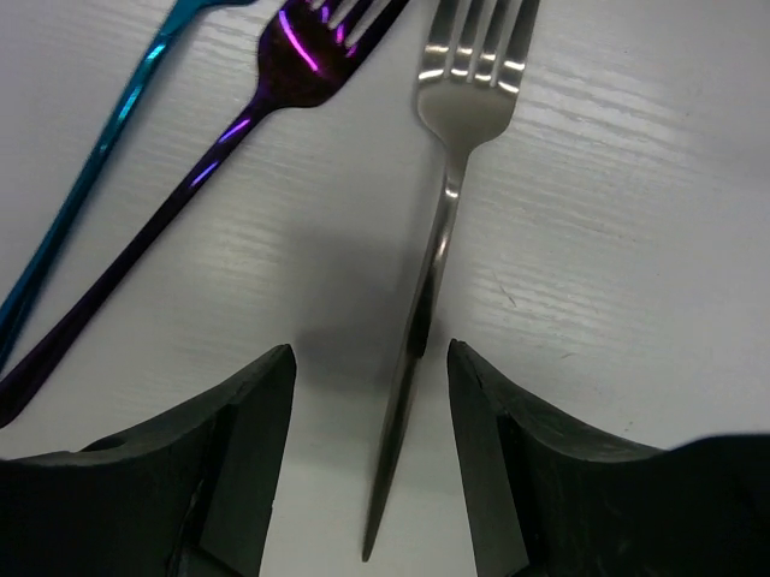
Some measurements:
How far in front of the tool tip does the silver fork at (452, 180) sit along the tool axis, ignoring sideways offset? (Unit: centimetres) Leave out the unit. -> 3.2
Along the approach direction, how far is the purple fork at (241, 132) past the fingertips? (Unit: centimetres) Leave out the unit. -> 3.6
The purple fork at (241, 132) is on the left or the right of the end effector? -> left
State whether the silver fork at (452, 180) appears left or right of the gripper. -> right
